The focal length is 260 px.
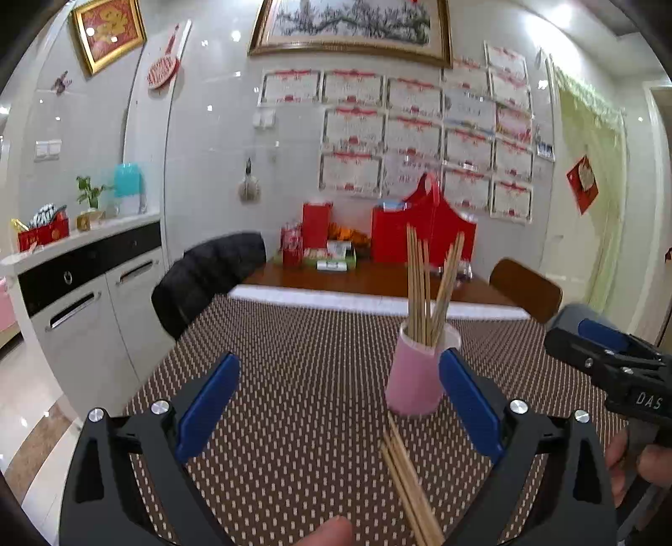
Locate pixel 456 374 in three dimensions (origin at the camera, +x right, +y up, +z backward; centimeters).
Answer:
(4.9, -3.8, -9.3)

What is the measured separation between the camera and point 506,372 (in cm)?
37.8

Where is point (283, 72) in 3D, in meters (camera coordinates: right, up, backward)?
(-0.248, 0.945, -0.869)

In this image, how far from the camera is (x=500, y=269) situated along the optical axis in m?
0.969

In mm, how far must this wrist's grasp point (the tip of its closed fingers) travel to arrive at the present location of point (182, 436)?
88

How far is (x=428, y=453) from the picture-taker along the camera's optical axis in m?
0.243

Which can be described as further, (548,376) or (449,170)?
(449,170)

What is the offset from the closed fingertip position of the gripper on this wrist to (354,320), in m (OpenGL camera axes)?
(0.035, -0.048, -0.412)

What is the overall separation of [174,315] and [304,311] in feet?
1.113

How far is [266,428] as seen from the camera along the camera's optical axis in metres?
0.269

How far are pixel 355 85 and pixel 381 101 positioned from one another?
0.449ft

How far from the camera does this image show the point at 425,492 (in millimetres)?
193

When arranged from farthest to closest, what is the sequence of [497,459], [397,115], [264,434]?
1. [397,115]
2. [264,434]
3. [497,459]

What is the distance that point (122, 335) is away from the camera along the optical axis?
845 mm

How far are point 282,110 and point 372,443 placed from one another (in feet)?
3.933

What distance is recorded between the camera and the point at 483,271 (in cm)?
116.0

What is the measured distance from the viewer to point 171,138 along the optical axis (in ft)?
3.179

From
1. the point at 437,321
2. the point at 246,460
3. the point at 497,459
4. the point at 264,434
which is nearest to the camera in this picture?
the point at 497,459

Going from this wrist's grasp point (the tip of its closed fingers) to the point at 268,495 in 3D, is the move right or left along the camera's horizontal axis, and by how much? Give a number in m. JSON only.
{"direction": "left", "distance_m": 0.069}

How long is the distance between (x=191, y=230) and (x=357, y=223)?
827mm

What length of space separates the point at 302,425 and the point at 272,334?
21.2 cm

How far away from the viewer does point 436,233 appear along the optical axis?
90.7 centimetres

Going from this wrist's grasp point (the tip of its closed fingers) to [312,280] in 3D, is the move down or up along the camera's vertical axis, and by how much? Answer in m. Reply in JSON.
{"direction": "up", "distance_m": 0.038}

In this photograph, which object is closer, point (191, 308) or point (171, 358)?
point (171, 358)

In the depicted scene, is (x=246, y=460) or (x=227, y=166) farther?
(x=227, y=166)

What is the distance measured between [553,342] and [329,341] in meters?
0.384

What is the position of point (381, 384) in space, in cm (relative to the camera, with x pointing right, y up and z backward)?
(6.5, -15.5, -36.4)
